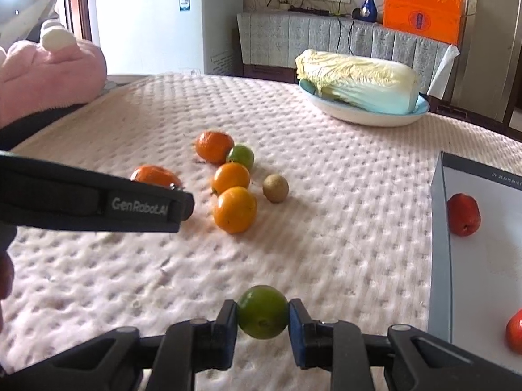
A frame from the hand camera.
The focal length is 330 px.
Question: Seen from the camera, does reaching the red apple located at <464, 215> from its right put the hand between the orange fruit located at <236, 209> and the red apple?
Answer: No

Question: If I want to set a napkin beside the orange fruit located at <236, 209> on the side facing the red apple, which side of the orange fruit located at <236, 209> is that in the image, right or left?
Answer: Right

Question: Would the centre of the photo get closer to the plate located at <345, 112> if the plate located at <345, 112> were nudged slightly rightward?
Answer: No

